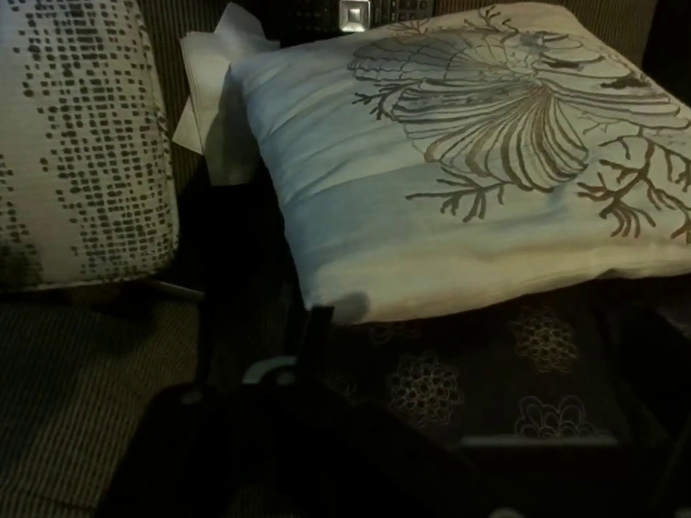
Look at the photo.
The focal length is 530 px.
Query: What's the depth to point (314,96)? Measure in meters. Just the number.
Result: 0.455
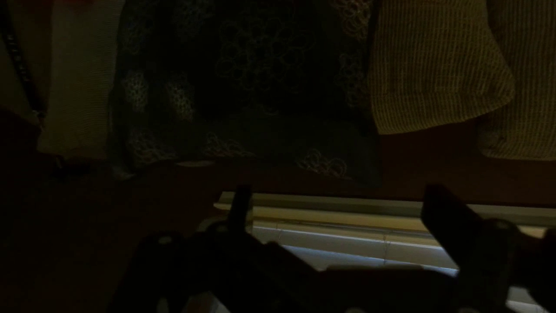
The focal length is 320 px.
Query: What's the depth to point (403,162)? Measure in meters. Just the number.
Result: 0.649
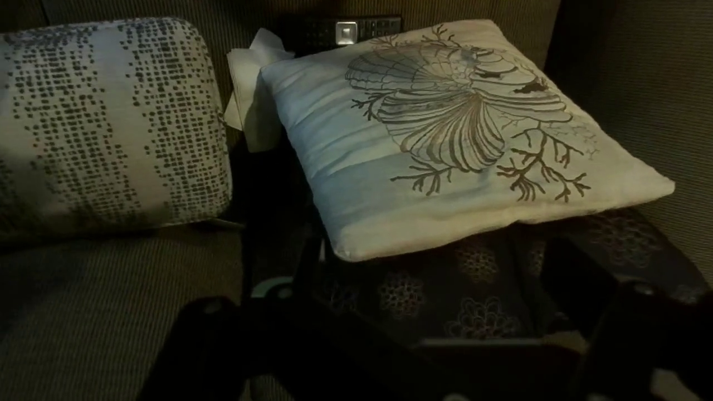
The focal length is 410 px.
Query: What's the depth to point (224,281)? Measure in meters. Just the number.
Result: 0.632
